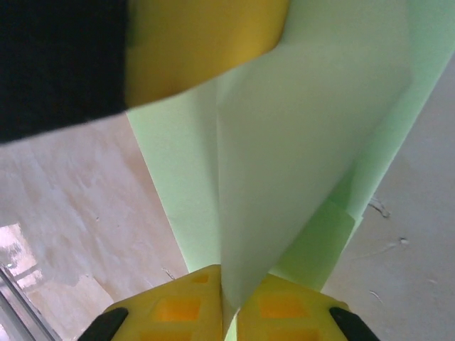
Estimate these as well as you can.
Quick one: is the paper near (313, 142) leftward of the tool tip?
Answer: No
